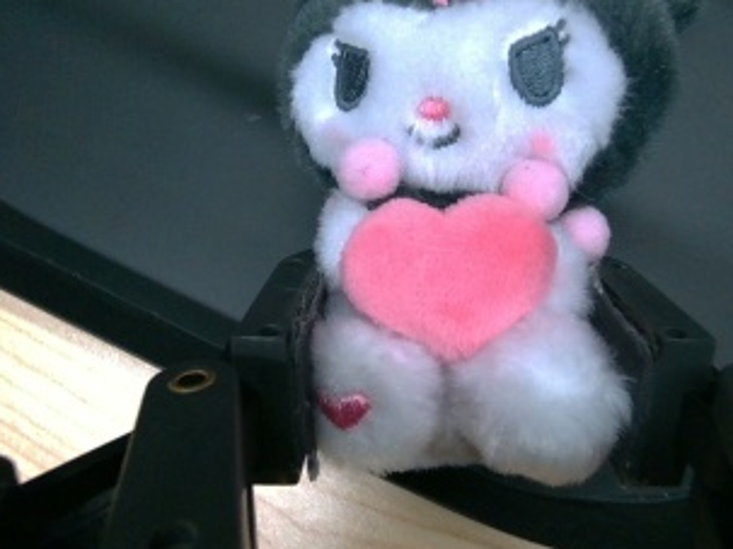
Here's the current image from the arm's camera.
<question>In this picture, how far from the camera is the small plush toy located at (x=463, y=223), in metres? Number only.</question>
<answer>0.076</answer>
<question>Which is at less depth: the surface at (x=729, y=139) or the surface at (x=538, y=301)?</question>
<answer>surface at (x=538, y=301)</answer>
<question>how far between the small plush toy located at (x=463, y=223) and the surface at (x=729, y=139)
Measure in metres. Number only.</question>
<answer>0.095</answer>
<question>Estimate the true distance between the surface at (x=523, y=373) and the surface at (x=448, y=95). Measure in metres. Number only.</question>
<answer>0.041</answer>
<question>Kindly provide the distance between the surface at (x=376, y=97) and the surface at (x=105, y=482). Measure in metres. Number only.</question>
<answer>0.064</answer>
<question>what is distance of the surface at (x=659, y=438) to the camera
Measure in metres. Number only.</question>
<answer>0.073</answer>
